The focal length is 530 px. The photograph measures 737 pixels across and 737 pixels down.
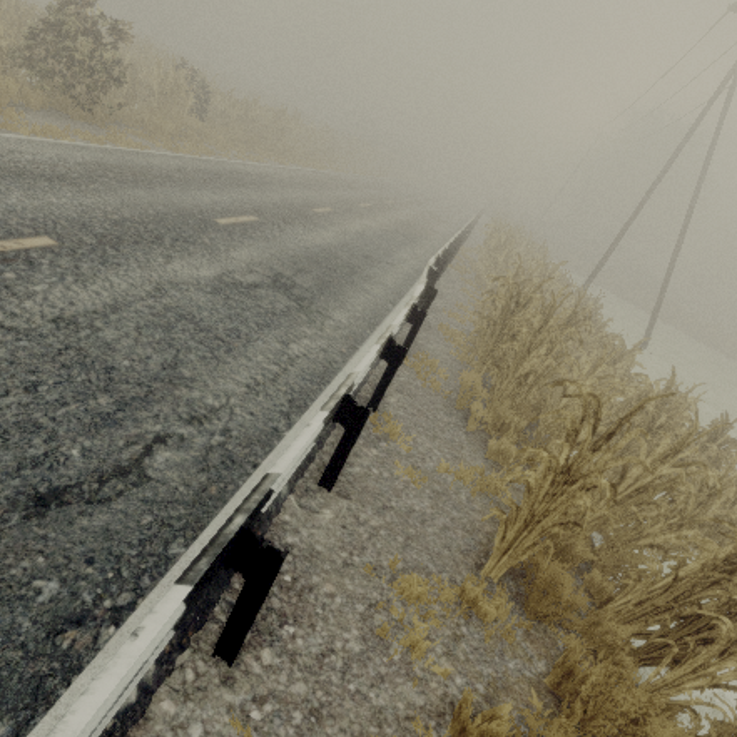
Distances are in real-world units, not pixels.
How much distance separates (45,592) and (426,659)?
2441 mm

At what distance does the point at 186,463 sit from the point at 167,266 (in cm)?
396

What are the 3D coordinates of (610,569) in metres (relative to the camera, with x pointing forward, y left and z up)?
(5.71, -2.68, -2.23)

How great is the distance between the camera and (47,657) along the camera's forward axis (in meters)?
2.40

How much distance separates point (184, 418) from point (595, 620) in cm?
400

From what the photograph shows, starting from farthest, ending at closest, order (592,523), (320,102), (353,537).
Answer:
(320,102) → (592,523) → (353,537)

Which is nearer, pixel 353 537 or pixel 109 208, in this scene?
pixel 353 537

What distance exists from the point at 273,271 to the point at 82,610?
6.98 m

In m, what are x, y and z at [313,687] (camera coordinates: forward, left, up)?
(3.01, 0.33, -1.92)

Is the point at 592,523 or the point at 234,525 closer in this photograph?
the point at 234,525

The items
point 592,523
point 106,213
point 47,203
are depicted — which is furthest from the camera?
point 106,213

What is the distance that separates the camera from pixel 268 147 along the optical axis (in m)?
25.6

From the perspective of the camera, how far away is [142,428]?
4.14 m

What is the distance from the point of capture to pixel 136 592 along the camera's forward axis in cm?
291

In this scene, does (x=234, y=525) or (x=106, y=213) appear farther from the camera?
(x=106, y=213)

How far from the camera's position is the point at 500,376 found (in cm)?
801

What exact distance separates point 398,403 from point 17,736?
218 inches

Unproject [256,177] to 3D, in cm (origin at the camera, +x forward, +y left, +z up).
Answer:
(1655, 331, 552)

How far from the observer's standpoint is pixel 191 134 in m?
18.5
